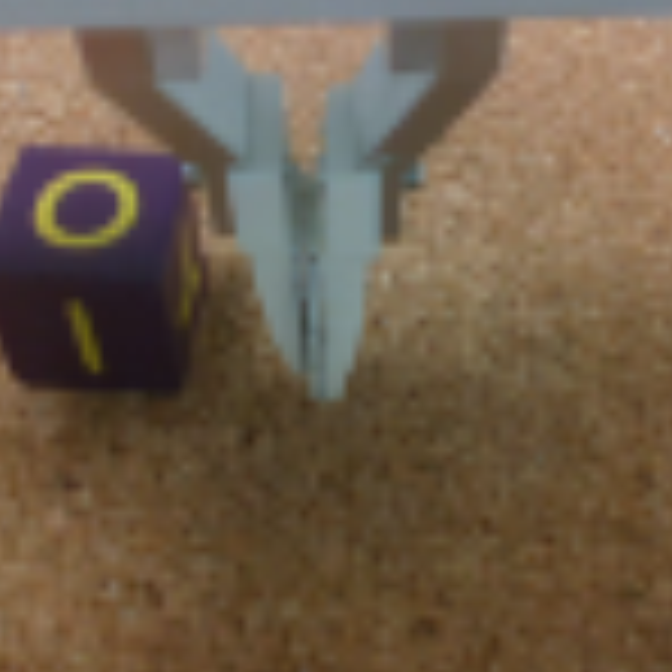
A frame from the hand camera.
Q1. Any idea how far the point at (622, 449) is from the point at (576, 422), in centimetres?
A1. 1.0 centimetres

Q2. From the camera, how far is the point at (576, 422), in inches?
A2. 7.6 inches

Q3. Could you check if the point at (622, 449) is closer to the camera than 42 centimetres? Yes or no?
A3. Yes

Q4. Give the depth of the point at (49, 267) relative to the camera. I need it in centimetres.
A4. 17.2 centimetres

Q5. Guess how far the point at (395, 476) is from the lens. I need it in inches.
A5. 7.2 inches

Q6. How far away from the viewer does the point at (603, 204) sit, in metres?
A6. 0.234 metres

